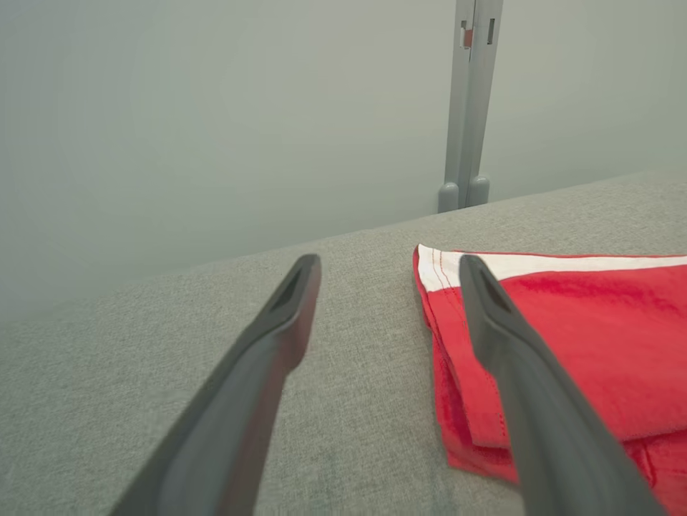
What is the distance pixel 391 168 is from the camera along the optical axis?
1.952 ft

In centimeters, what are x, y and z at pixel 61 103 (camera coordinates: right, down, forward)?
(-35.7, -19.6, 45.1)

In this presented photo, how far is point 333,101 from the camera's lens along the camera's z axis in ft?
1.679

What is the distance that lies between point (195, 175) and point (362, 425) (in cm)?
47.3

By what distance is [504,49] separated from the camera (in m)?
0.508

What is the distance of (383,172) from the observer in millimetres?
596

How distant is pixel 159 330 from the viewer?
27.1cm

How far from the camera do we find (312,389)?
0.688 feet

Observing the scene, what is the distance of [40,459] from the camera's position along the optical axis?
0.202 metres

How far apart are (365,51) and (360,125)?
0.104 metres

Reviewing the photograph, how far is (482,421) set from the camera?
0.162 metres

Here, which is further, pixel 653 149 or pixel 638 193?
pixel 653 149

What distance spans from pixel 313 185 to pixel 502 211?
0.331m

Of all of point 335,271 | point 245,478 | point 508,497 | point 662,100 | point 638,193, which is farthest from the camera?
point 662,100

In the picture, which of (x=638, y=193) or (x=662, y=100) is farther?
(x=662, y=100)

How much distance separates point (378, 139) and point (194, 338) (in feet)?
1.394

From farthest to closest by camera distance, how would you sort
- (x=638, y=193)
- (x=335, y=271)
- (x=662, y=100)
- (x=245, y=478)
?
1. (x=662, y=100)
2. (x=638, y=193)
3. (x=335, y=271)
4. (x=245, y=478)

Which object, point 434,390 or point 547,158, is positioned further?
point 547,158

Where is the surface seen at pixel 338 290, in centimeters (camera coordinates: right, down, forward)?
(-0.3, 2.5, 27.7)

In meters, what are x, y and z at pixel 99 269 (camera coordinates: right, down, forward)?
(-0.402, 0.018, 0.603)

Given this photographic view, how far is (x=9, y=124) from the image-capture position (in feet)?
1.486

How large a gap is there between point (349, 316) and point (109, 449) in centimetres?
15.7

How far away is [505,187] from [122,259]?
0.706 metres
